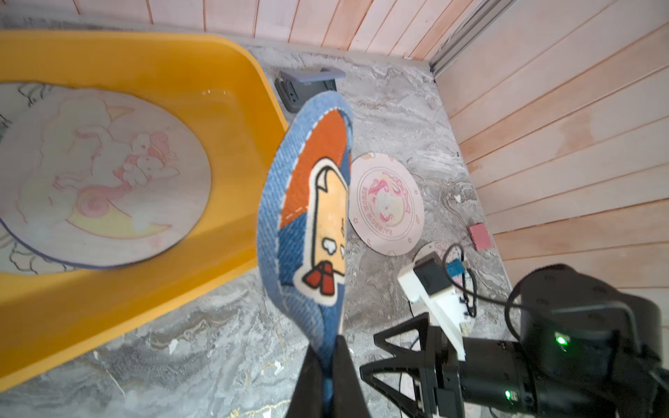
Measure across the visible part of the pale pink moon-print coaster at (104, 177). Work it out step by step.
Real size ~ 17.9 cm
Edge pixels: (105, 90), (105, 269)
Apparent size = 269 - 90 = 179 px
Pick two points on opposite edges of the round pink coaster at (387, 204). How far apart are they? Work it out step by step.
Real size ~ 17.2 cm
Edge pixels: (384, 254), (390, 156)
Apparent size = sqrt((390 - 384)**2 + (254 - 156)**2) = 98 px
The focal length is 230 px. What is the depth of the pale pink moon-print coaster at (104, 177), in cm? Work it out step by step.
Distance from the camera = focal length * real size / apparent size = 230 * 17.9 / 179 = 23.0 cm
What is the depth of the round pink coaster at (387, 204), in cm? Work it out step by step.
Distance from the camera = focal length * real size / apparent size = 230 * 17.2 / 98 = 40.4 cm
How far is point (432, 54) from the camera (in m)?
0.583
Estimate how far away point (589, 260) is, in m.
0.462
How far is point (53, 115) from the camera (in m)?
0.227
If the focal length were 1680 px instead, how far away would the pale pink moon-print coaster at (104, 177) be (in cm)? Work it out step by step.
Distance from the camera = focal length * real size / apparent size = 1680 * 17.9 / 179 = 168.0 cm
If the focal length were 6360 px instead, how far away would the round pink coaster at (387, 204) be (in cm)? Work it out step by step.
Distance from the camera = focal length * real size / apparent size = 6360 * 17.2 / 98 = 1116.2 cm
